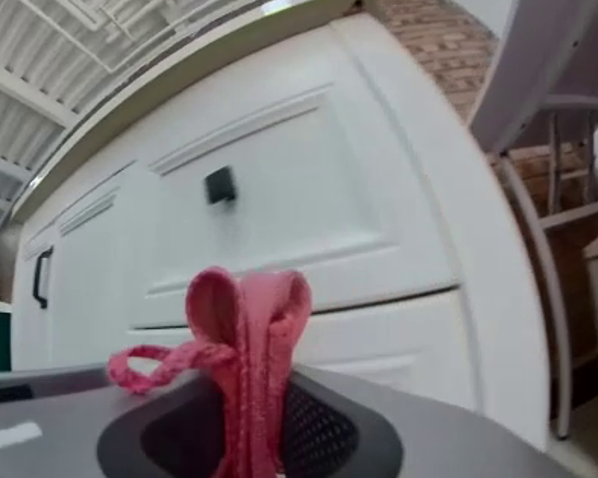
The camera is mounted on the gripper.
- the spot at pixel (190,81) depth beyond the spot at pixel (261,346): 18.1 centimeters
- the spot at pixel (70,289)–the spot at pixel (69,85) distance: 301.9 centimeters
- the spot at pixel (287,430) camera distance: 7.6 centimeters
- more distant: the spot at pixel (69,85) or the spot at pixel (70,289): The spot at pixel (69,85)
- the spot at pixel (59,141) z-depth: 172.4 centimeters
- d(the spot at pixel (222,194), the spot at pixel (287,430)): 16.3 centimeters
- estimated 3D distance, the spot at pixel (261,346) to the spot at pixel (59,141): 344.8 centimeters
